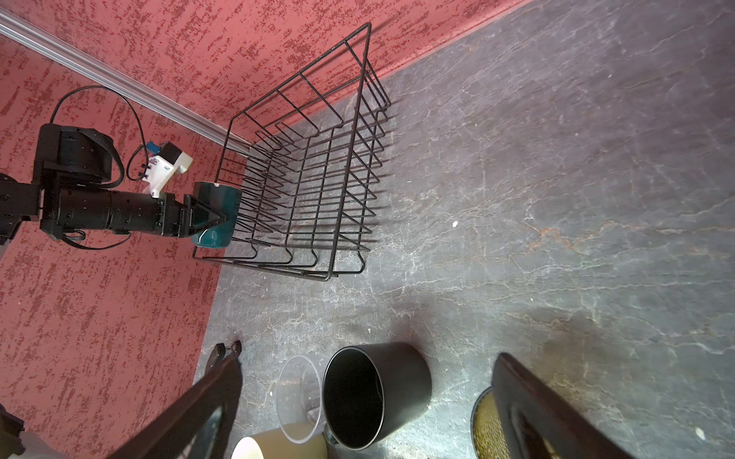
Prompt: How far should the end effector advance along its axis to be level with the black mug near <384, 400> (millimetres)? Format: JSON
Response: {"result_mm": 77}

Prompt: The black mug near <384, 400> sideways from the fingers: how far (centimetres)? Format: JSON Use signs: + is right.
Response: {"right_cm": 1.8}

